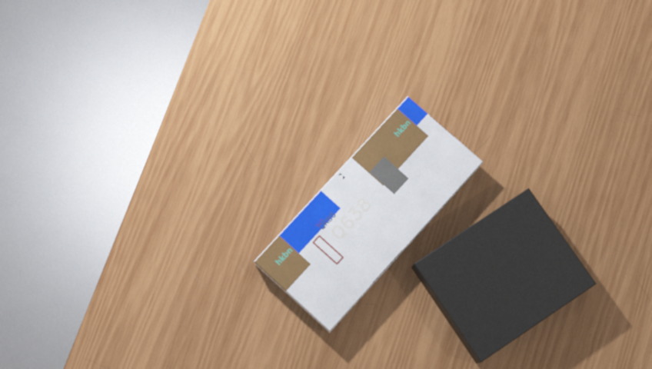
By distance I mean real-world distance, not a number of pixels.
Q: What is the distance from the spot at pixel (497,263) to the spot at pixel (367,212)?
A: 4.8 inches.
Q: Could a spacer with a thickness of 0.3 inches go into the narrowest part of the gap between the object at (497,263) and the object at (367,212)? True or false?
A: True.
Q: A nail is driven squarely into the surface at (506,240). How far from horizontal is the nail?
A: 90°.
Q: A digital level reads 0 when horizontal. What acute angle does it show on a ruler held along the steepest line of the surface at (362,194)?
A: 0°.
